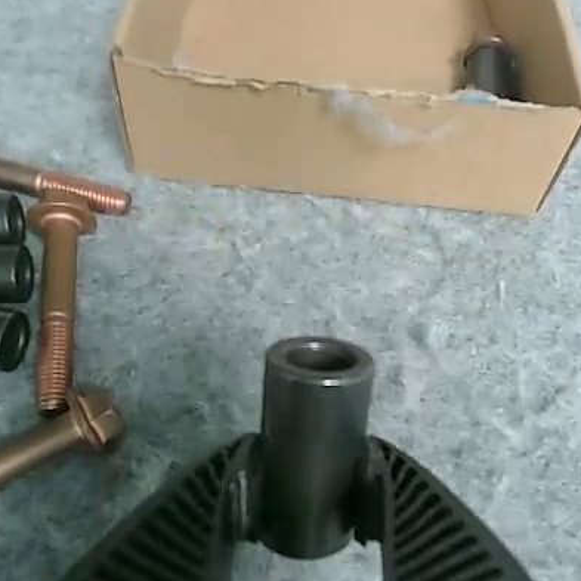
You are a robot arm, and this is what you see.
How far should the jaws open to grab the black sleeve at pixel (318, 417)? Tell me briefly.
About 1.8 cm.
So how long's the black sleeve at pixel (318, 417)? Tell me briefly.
That's around 4.2 cm.
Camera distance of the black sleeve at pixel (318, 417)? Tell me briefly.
Somewhere near 11.5 cm.
